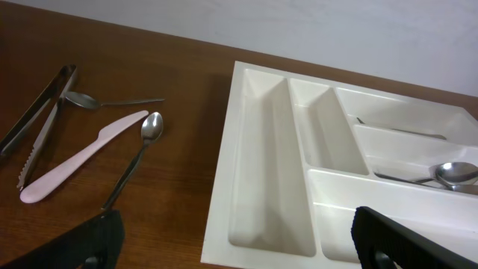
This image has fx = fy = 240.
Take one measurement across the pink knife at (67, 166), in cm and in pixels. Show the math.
Real size ≈ 16.4 cm
Endpoints: (23, 201), (142, 110)
Size in the image = √((142 - 23)² + (201 - 110)²) = 150 px
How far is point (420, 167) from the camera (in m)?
0.374
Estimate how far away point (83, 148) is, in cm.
28.3
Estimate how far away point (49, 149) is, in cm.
27.3
